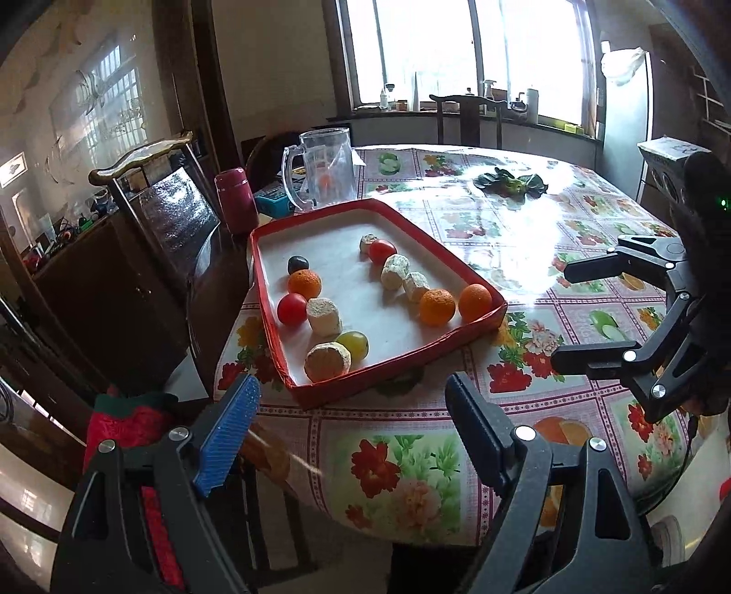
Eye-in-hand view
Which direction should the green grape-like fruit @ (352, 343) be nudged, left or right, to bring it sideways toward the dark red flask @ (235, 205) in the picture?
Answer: left
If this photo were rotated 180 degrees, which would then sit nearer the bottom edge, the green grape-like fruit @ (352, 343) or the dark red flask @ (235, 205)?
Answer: the dark red flask
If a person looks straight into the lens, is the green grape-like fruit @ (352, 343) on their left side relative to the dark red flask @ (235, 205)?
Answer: yes
